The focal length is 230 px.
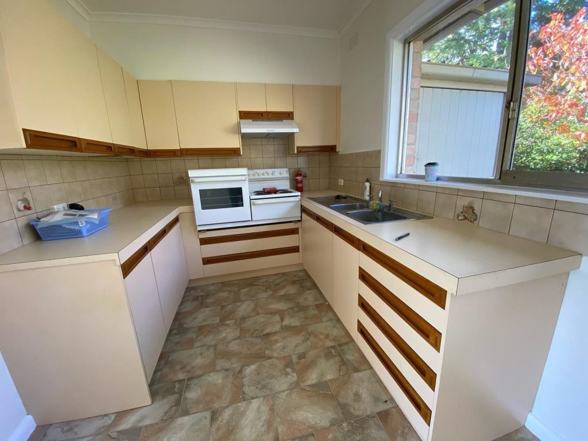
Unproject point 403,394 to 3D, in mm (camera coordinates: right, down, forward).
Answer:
(539, 860, 1150)

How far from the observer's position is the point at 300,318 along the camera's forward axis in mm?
1969

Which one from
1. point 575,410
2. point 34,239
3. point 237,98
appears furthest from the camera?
point 237,98

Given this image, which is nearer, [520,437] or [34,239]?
[520,437]

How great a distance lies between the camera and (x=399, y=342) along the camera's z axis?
1.13 metres

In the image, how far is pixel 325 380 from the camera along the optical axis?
4.63 ft

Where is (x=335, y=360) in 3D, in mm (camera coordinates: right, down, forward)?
(273, 931, 1553)

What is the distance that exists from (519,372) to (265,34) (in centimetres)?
338

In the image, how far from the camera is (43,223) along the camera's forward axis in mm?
1291

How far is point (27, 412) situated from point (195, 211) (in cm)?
157

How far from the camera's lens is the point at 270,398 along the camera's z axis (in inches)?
51.8

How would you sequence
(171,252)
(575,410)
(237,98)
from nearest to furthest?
(575,410) → (171,252) → (237,98)

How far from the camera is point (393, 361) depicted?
1.21 meters

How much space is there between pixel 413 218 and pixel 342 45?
228 centimetres

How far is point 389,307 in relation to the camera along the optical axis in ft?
3.91

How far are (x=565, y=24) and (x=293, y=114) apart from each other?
80.4 inches

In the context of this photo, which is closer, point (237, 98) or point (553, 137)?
point (553, 137)

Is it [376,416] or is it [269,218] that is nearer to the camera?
[376,416]

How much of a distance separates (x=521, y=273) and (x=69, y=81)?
2353 millimetres

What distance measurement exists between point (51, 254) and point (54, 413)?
0.87m

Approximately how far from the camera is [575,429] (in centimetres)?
97

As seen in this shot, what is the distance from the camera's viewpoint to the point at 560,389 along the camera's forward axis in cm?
101

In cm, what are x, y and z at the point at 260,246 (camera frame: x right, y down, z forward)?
(-37, 29, 257)
